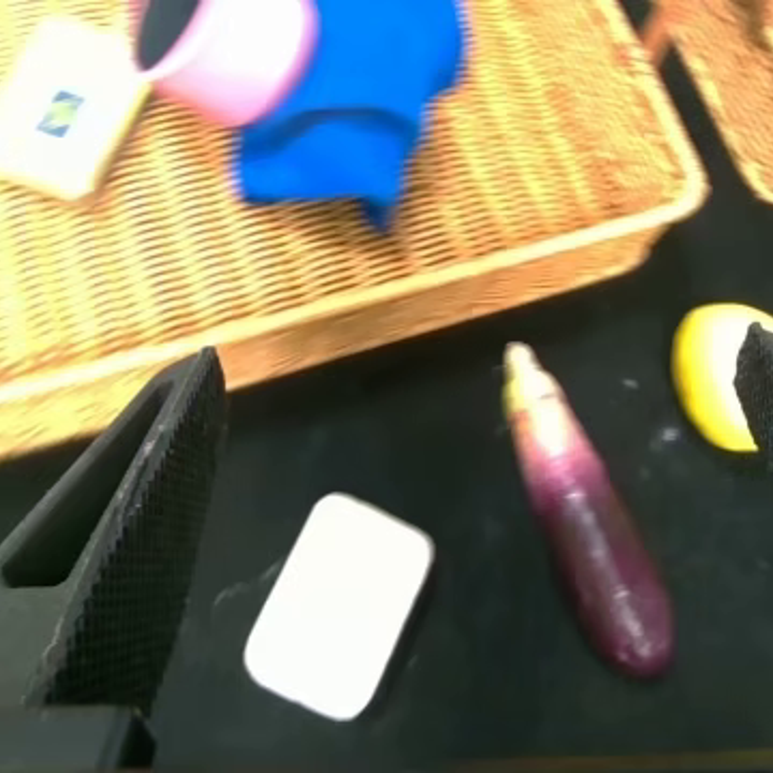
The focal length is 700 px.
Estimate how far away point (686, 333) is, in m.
0.377
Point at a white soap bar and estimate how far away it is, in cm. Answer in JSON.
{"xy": [355, 572], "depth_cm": 31.6}
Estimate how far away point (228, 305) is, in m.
0.358
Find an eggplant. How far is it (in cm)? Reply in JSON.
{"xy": [602, 559], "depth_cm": 32.1}
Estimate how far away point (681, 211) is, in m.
0.354
